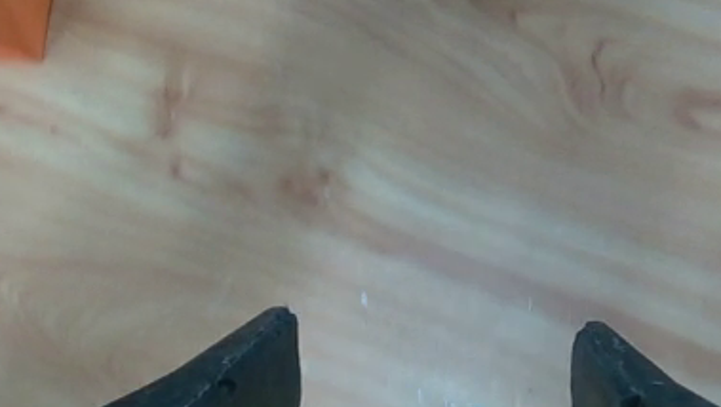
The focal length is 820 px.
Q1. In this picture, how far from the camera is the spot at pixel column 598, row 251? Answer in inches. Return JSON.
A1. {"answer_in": 12.6}

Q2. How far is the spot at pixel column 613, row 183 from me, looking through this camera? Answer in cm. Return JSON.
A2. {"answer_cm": 32.2}

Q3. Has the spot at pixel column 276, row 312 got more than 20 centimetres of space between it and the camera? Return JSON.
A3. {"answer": false}

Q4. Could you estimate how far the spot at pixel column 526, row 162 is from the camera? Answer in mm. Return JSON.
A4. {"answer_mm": 337}

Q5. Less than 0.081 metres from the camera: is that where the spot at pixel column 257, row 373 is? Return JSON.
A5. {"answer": false}

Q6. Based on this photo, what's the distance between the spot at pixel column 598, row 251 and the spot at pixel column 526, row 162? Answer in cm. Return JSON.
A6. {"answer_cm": 4.8}

